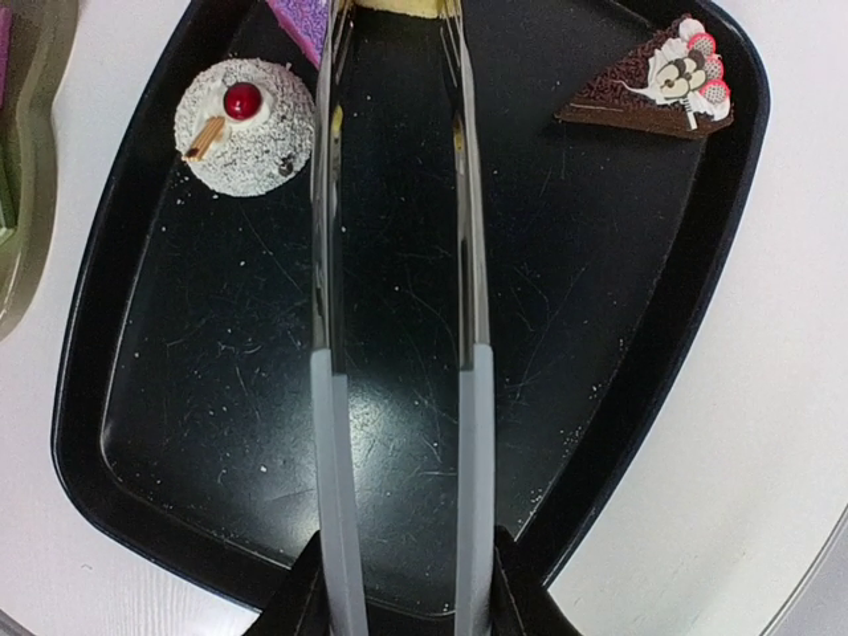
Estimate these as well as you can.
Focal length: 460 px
Would a rightward sideways sweep of the gripper, in the camera's view, be the direction that could clip the red cherry at 243,100?
(a) no (b) yes
Answer:
a
On a centred gripper, which side is a bumper pad against the red cherry at 243,100 least needed, right or left?
(a) left (b) right
Answer:
b
